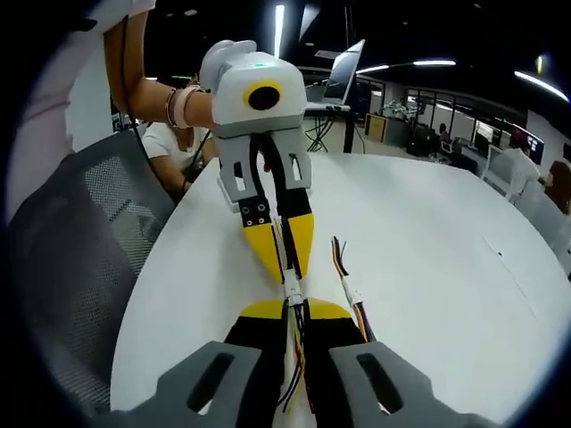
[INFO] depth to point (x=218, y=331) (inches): 5.3
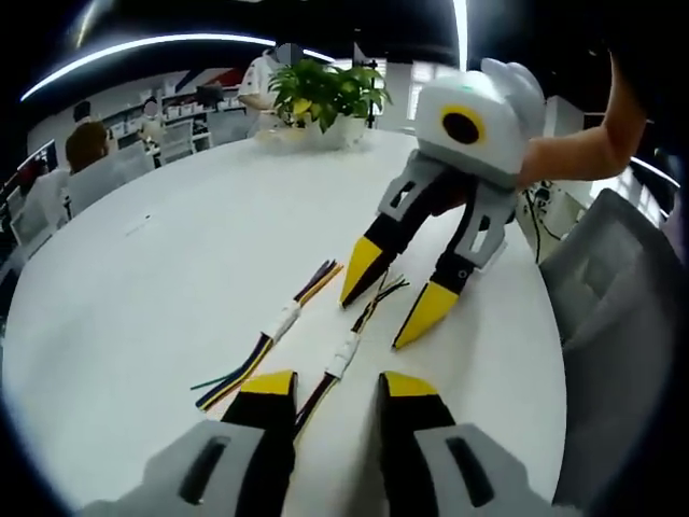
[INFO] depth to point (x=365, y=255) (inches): 6.4
